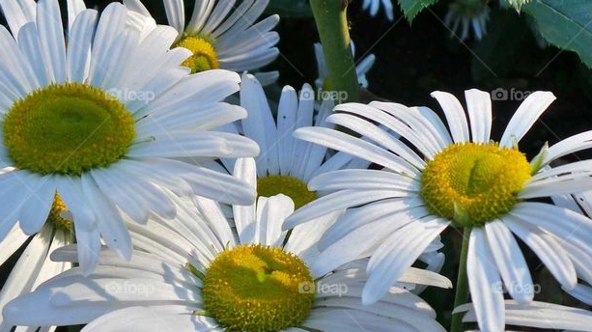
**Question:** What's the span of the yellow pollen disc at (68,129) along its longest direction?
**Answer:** 2.6 centimeters.

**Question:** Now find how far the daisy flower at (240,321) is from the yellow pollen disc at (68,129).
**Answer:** 5.1 centimeters.

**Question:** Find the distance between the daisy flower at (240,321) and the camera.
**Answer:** 26.8 centimeters.

